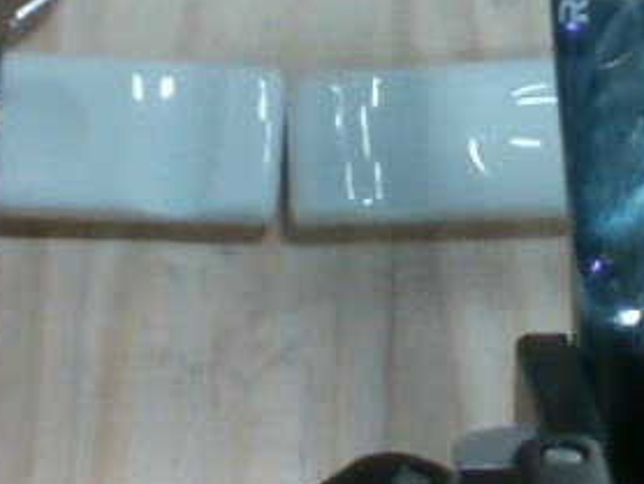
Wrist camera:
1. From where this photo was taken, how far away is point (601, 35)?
6.8 inches.
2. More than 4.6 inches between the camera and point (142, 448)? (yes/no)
Yes.
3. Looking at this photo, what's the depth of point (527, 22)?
11.8 inches.
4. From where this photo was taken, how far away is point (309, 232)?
11.5 inches.
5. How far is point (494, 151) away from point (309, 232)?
1.7 inches.
